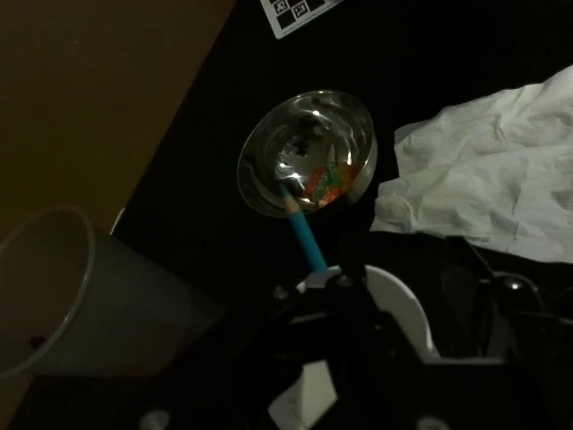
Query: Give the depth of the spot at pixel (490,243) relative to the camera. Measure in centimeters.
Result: approximately 29.2 cm
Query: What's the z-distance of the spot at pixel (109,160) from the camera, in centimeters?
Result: approximately 50.2 cm
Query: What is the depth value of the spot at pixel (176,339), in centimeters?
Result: approximately 29.8 cm
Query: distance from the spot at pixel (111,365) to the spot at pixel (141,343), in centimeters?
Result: approximately 2.0 cm
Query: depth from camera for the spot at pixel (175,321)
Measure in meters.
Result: approximately 0.296 m
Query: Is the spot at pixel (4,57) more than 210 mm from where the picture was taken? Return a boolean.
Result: true
